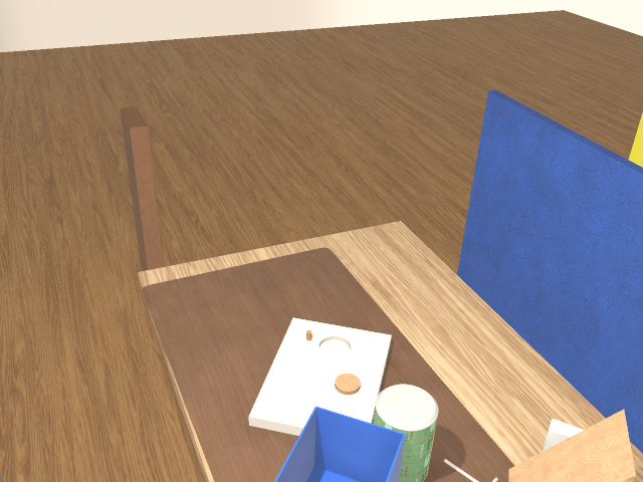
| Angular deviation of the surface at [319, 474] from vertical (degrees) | 89 deg |
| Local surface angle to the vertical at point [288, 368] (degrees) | 90 deg |
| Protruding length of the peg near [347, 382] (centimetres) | 0.7 centimeters |
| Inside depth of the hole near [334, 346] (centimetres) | 0.7 centimeters |
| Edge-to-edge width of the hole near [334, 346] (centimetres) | 4.8 centimeters |
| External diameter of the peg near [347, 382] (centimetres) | 3.6 centimeters |
